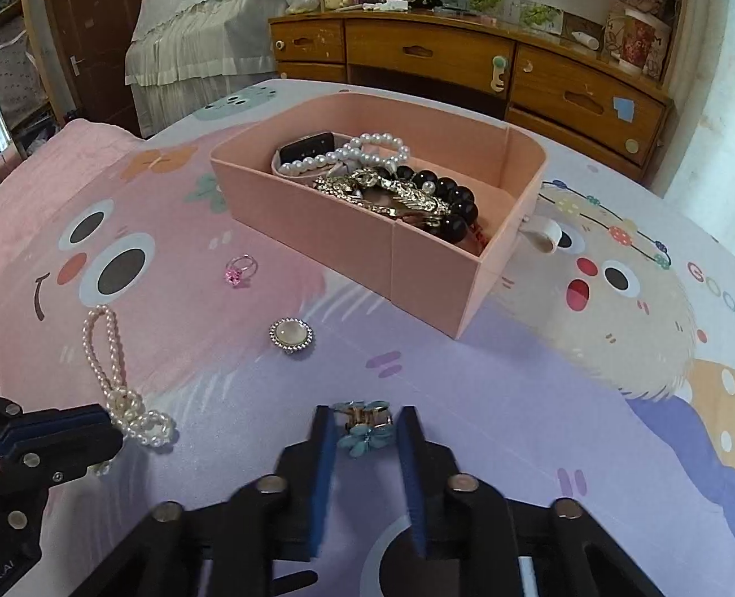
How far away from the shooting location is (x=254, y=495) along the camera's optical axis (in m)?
0.07

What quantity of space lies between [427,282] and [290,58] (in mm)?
1212

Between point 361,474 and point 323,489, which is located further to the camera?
point 361,474

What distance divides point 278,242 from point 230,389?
0.09 meters

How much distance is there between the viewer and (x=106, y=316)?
170 millimetres

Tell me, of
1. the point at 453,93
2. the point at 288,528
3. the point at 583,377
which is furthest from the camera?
the point at 453,93

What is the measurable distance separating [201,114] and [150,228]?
258 mm

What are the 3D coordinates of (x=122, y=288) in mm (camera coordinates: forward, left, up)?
(184, 158, 11)

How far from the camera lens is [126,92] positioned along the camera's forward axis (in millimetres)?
2193

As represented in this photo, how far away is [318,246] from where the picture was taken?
0.17 meters

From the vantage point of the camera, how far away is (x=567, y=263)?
0.598 feet

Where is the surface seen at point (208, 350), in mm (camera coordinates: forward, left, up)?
(153, 76, -23)

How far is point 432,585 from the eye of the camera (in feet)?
0.29

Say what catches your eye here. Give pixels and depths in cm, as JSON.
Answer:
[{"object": "wooden dresser", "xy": [461, 60], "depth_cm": 66.3}, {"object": "blue flower clip", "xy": [364, 426], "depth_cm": 12.3}, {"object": "pink stone", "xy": [235, 274], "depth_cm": 18.3}, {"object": "round pale brooch", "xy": [291, 335], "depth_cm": 15.3}, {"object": "pink box", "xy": [450, 290], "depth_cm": 13.2}]

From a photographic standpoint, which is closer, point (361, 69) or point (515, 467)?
point (515, 467)

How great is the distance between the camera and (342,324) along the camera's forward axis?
0.16 metres

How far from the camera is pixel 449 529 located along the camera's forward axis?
6.4 centimetres

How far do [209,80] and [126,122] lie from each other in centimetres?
211.1
